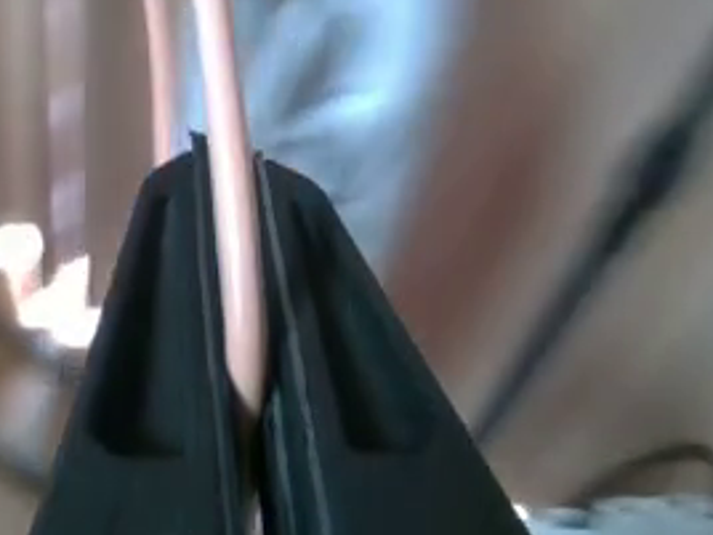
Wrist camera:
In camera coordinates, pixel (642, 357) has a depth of 0.930 m.
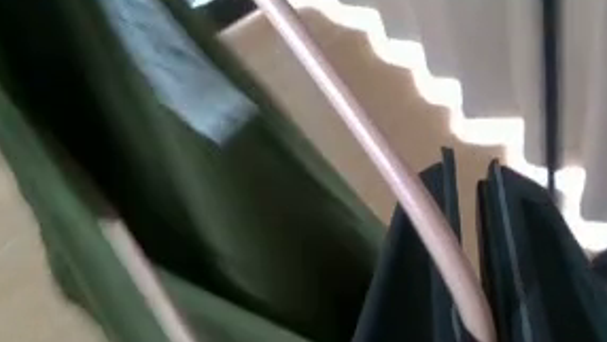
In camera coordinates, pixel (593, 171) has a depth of 1.044 m.
